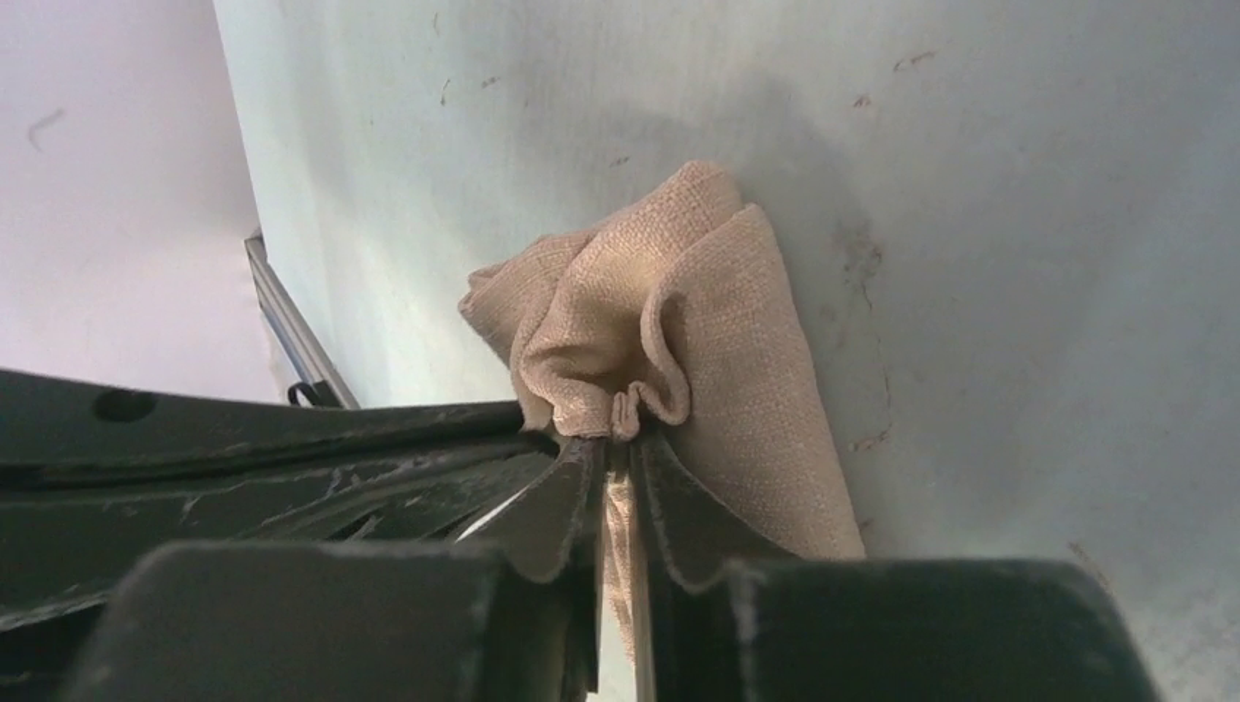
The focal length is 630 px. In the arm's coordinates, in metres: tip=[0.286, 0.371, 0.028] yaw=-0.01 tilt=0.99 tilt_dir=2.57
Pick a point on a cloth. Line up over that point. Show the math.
Cloth: at (635, 315)
Where the gripper would land: (618, 422)
Offset right in the image ≈ 0.012 m
Offset up in the image ≈ 0.032 m
Image right, in the arm's axes = (cos(yaw), sin(yaw)) = (cos(-0.01), sin(-0.01)) = (1.000, -0.010)
Image up, in the arm's axes = (-sin(yaw), cos(yaw)) = (0.010, 1.000)
Move = offset right × image right + offset up × image up = 0.012 × (1.000, -0.010) + 0.032 × (0.010, 1.000) = (0.012, 0.032) m
New position = tip + move = (0.286, 0.371) + (0.012, 0.032) = (0.298, 0.403) m
Length of the move = √(0.012² + 0.032²) = 0.034 m
Lined up already (within 0.02 m)? 0.034 ≥ 0.02, so no
